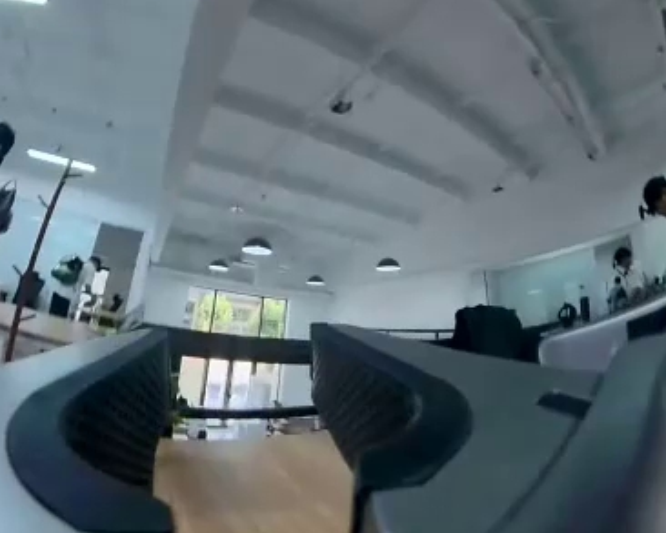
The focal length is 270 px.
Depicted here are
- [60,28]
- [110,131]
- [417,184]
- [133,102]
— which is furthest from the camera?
[417,184]

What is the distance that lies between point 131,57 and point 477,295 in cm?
713.2

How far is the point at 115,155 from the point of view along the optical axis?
12.154 ft

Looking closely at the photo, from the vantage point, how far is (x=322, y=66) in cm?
255.4

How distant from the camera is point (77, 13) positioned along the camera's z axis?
1.186 m

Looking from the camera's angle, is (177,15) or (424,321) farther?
(424,321)

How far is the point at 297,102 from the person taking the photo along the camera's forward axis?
3143 mm

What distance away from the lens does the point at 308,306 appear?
7.152m

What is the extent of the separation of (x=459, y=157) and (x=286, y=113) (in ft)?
9.705

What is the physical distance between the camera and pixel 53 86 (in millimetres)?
1956

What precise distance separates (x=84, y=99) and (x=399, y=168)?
5.130m

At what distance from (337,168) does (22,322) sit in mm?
4572

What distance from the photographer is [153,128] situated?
3.220 meters

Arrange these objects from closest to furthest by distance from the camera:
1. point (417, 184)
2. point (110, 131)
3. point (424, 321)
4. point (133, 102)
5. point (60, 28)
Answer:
point (60, 28) → point (133, 102) → point (110, 131) → point (417, 184) → point (424, 321)

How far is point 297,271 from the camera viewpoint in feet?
23.427

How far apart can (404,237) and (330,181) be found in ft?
9.342

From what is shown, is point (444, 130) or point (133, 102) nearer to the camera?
point (133, 102)

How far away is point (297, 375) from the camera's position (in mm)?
6190

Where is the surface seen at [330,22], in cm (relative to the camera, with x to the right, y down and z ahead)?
(13.0, -223.8, 199.4)

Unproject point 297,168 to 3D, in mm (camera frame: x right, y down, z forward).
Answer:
(-566, -1691, 4559)

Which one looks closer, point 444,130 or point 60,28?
point 60,28

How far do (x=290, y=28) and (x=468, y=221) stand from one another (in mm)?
5621

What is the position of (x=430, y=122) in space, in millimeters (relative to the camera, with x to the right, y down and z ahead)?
(1453, -1899, 3576)
